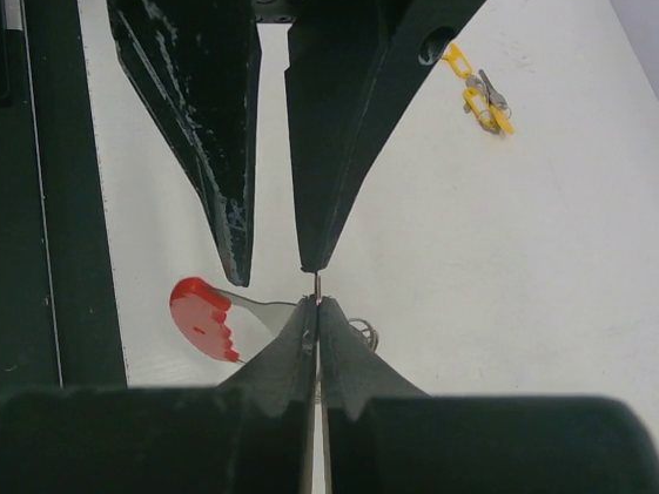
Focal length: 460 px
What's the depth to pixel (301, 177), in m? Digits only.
0.145
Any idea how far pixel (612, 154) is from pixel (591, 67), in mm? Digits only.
128
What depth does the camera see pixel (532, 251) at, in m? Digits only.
0.447
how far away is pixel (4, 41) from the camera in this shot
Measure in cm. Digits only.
31.8
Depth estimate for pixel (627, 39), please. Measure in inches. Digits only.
25.4
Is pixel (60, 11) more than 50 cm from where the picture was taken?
no
